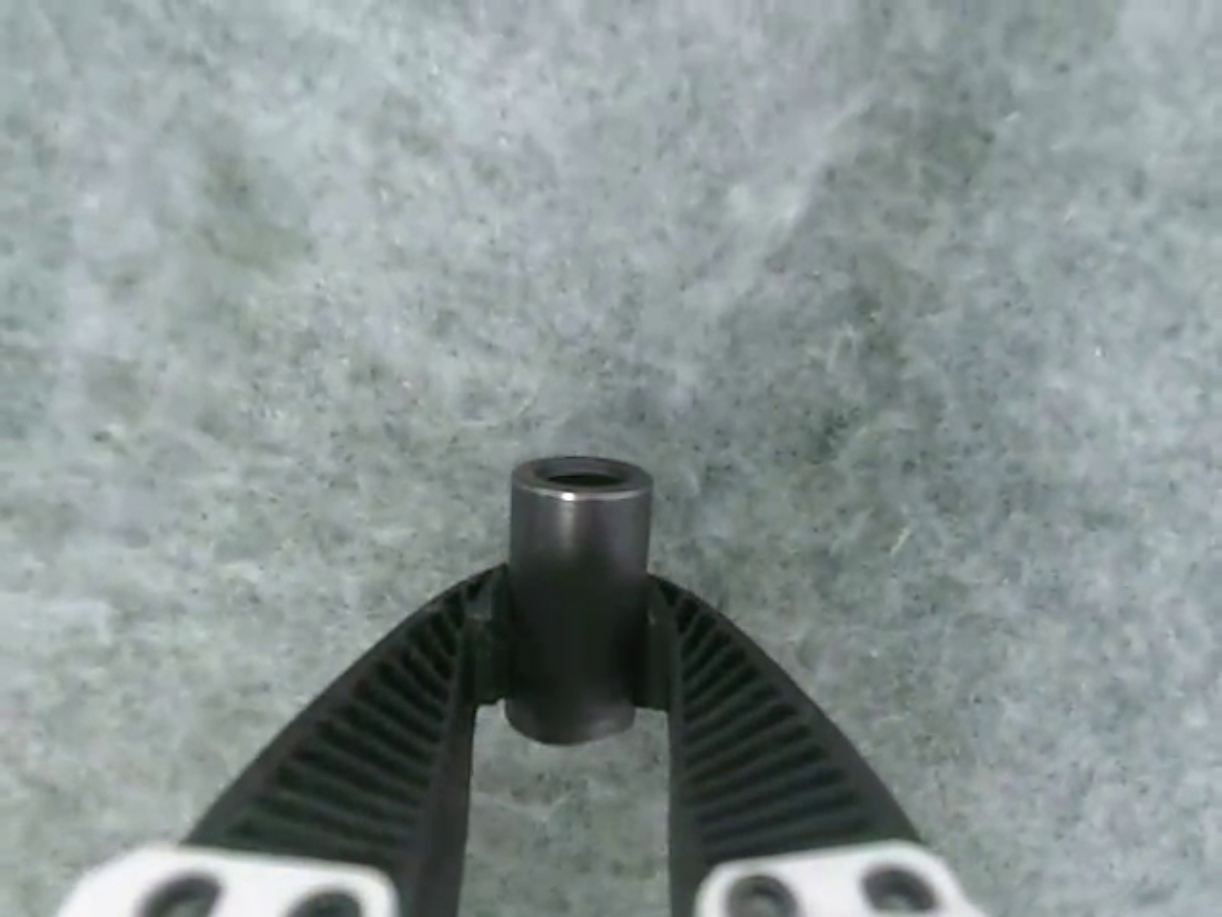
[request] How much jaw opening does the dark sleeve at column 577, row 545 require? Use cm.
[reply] ~1.8 cm
